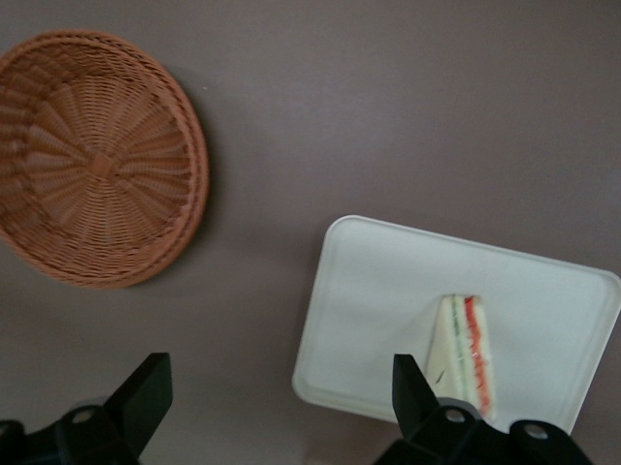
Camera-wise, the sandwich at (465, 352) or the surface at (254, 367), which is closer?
The sandwich at (465, 352)
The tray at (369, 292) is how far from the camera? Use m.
0.488 meters
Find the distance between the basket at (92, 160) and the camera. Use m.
0.471 meters
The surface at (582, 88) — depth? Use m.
0.429 meters
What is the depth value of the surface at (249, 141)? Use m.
0.466 meters
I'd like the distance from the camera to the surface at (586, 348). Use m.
0.482 meters
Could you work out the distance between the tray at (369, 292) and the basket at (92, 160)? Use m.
0.389 meters
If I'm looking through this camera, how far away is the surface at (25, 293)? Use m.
0.524 meters
